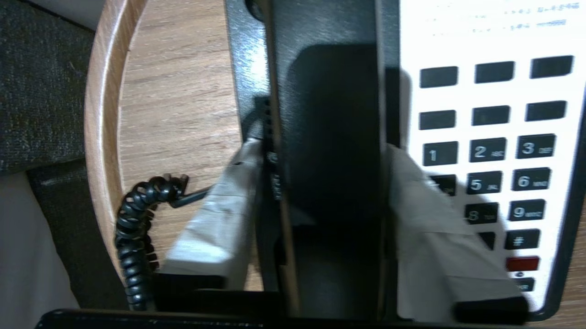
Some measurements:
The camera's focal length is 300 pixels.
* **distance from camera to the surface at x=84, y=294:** 52.8 cm
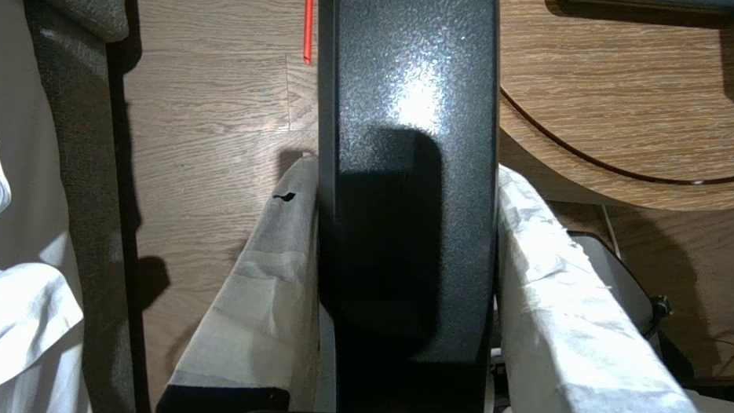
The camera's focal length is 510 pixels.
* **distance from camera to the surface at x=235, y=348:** 7.6 cm
